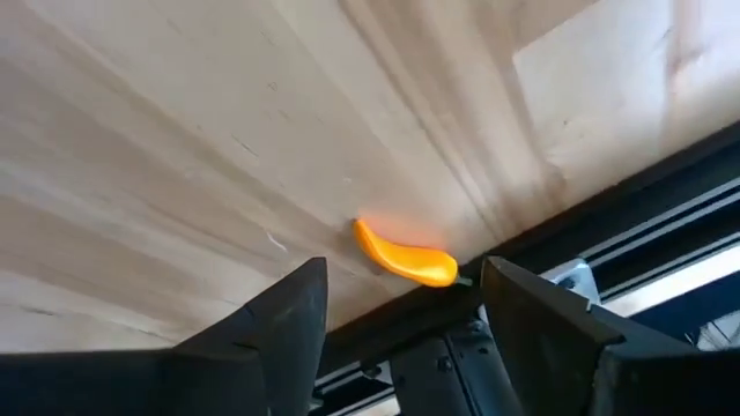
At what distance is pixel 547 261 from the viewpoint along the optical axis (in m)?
0.169

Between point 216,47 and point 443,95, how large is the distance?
0.215 feet

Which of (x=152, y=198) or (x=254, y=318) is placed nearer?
(x=254, y=318)

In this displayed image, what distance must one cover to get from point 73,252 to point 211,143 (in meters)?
0.067

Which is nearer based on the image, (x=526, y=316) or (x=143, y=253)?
(x=526, y=316)

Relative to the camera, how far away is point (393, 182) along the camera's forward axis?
0.456ft

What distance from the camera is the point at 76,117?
0.316 feet

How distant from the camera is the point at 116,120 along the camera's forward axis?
0.100m

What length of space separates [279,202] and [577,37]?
110mm

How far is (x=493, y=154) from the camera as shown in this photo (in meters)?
0.141

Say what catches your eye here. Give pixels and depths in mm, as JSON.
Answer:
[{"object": "dark rail", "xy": [648, 220], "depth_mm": 160}, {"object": "orange pepper", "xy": [404, 257], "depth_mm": 159}]

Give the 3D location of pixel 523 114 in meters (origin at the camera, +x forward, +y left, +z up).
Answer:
(0.131, -0.051, 0.033)

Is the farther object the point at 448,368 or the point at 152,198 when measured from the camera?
the point at 448,368

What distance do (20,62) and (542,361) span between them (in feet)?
0.432

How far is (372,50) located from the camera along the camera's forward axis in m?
0.102

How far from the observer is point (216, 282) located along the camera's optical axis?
15.8 cm

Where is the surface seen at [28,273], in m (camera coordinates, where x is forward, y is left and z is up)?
(0.130, 0.122, -0.022)

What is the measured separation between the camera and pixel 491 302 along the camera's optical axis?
98 millimetres
